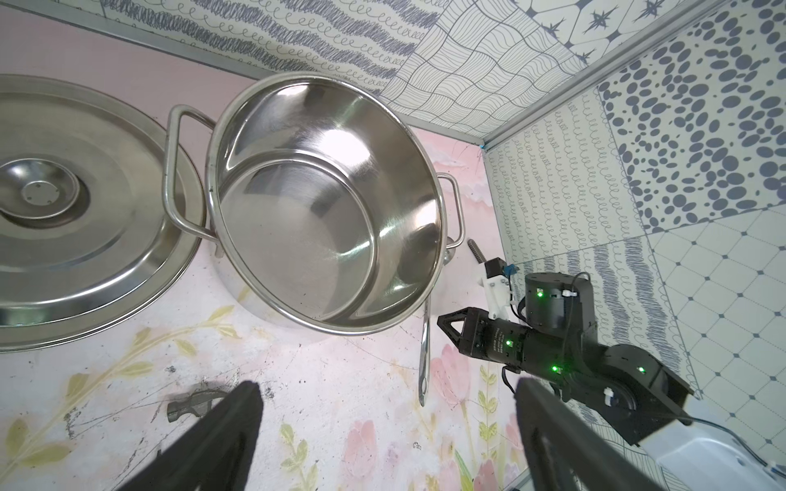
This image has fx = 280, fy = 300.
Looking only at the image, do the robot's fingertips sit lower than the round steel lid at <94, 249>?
Yes.
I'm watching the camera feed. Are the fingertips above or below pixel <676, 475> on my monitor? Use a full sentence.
The fingertips appear above pixel <676, 475> in the camera image.
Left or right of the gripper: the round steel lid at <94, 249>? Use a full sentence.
Relative to the end effector, the round steel lid at <94, 249> falls on the left.
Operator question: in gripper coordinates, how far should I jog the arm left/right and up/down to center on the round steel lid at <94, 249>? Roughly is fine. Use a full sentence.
In the gripper's own frame, pointing the fingers straight at the round steel lid at <94, 249> calls for a shift of 12 inches left and 2 inches down.
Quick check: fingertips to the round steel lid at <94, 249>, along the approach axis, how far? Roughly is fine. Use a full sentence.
Only counting the approach direction, the round steel lid at <94, 249> is forward of the fingertip plane by 7 inches.
